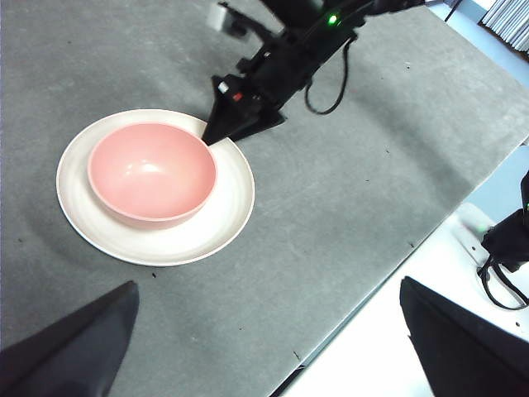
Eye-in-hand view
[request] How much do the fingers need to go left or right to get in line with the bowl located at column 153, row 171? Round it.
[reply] left 14 centimetres
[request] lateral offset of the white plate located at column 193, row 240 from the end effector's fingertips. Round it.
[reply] left 8 centimetres
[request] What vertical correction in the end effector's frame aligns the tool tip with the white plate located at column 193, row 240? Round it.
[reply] down 11 centimetres
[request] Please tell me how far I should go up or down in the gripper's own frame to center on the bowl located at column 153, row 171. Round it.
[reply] down 5 centimetres
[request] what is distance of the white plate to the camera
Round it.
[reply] 40 centimetres
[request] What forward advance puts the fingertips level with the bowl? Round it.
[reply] 31 centimetres
